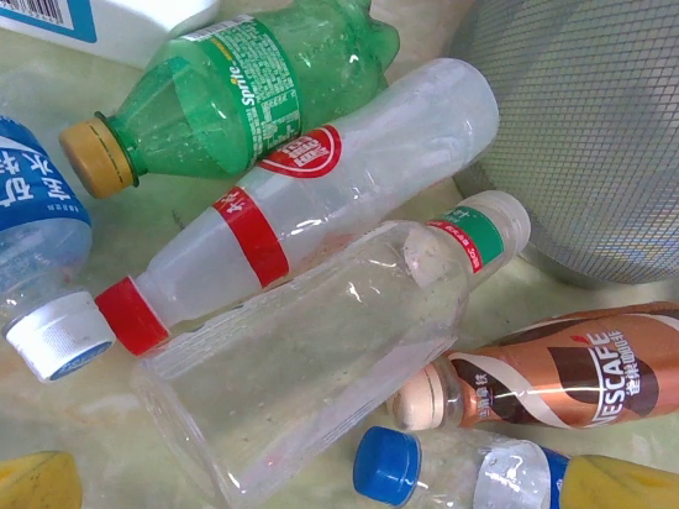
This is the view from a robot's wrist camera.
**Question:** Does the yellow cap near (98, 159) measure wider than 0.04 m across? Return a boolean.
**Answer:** false

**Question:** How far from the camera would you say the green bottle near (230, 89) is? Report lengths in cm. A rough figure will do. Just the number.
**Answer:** 19

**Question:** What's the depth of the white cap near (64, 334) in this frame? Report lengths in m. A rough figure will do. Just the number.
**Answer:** 0.17

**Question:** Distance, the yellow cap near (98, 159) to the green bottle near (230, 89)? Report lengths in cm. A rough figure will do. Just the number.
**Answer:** 6

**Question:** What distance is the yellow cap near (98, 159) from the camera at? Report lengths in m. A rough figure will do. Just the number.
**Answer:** 0.19

